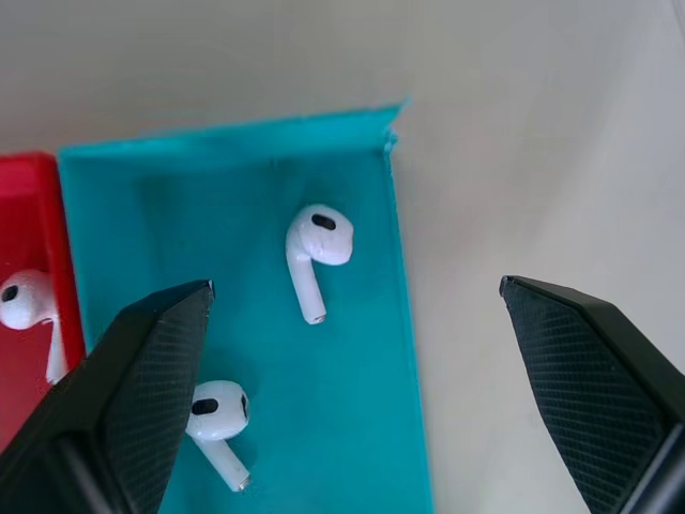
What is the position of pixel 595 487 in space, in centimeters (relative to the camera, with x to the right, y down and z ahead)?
(4.3, 3.9, 7.0)

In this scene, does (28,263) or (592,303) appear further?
(28,263)

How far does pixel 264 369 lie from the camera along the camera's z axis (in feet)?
0.482

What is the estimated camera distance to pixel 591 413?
0.069 metres

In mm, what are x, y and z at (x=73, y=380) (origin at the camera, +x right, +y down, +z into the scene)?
(-38, 18, 61)

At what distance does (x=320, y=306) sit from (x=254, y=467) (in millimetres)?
62

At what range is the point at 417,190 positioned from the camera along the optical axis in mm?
146

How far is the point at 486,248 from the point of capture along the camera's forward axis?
14.8 cm

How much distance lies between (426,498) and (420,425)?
2.7 cm

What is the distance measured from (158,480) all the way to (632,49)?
0.193m

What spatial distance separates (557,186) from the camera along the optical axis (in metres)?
0.151

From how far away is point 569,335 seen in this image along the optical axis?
0.245 feet

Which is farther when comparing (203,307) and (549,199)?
(549,199)

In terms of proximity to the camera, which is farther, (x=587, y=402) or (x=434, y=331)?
(x=434, y=331)

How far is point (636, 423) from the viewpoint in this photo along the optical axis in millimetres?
60

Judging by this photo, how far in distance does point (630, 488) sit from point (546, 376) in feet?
0.076

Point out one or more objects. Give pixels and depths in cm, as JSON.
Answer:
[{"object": "earbuds", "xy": [313, 251], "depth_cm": 13.2}]

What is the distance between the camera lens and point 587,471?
7.2 cm
